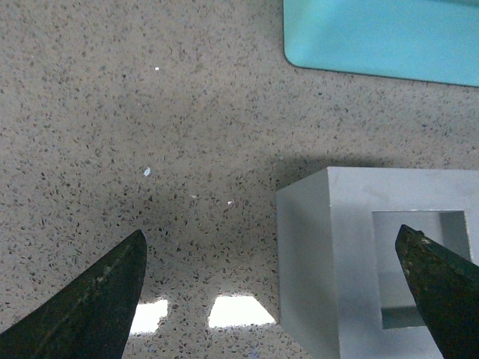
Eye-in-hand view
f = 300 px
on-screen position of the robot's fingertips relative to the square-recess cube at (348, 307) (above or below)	Above.
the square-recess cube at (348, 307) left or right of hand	Right.
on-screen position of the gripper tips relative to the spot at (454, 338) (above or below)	Above.
